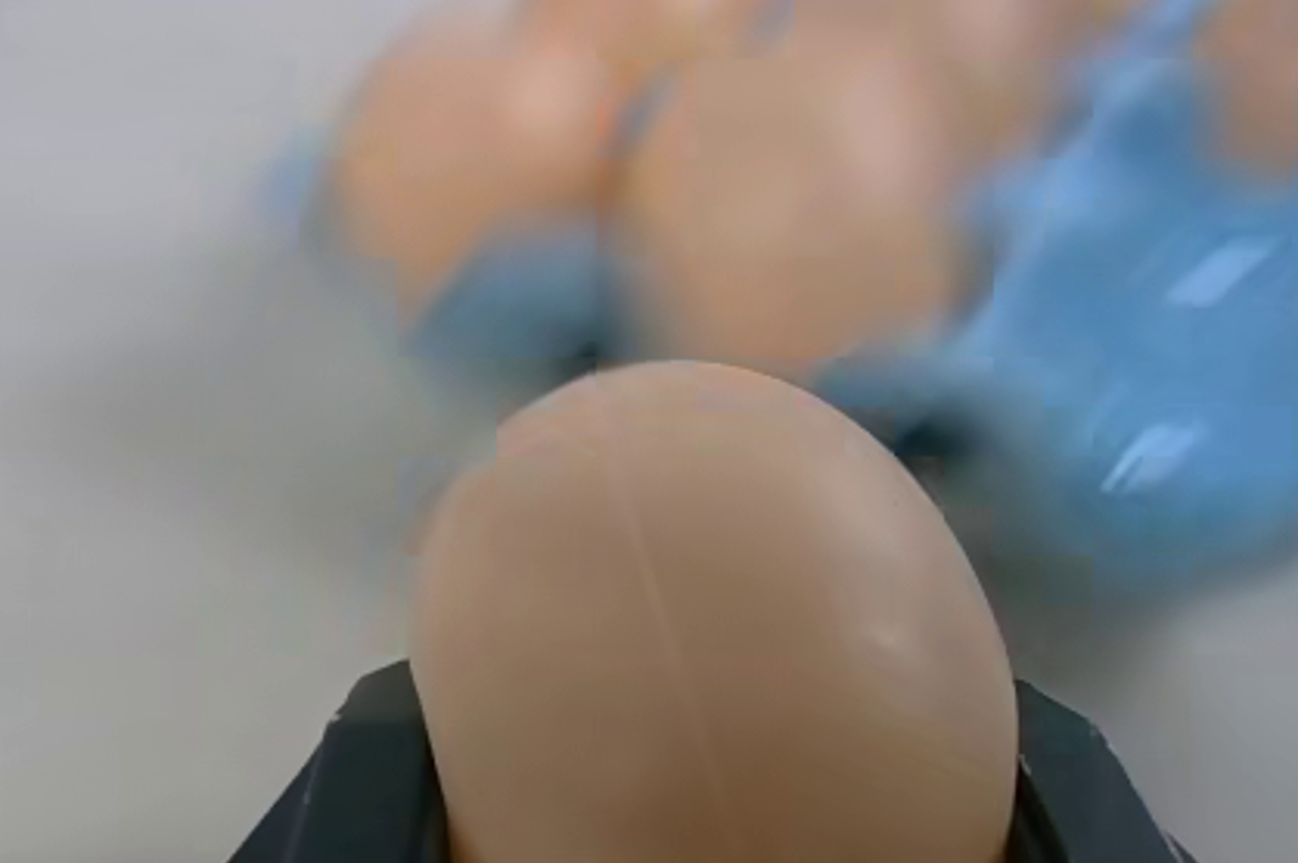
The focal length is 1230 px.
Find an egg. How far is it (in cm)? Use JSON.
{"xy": [709, 665], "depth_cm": 6.8}
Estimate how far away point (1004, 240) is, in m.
0.152
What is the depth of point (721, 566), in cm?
7.0
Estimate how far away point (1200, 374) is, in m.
0.148
